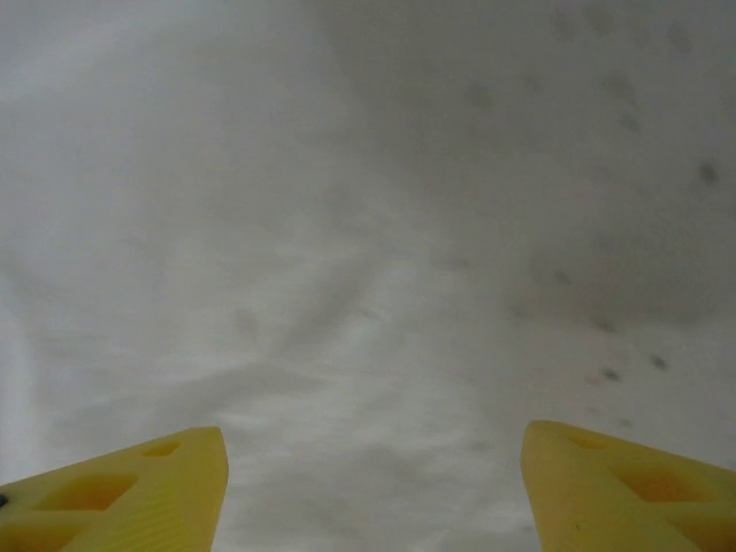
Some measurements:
Hey, is the hand aimed at the white cloth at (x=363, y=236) to within about 1 centimeter? Return JSON.
Answer:
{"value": false}
What's the approach-axis offset to the white cloth from the fingertips (cm)? Return JSON.
Answer:
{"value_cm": 4.0}
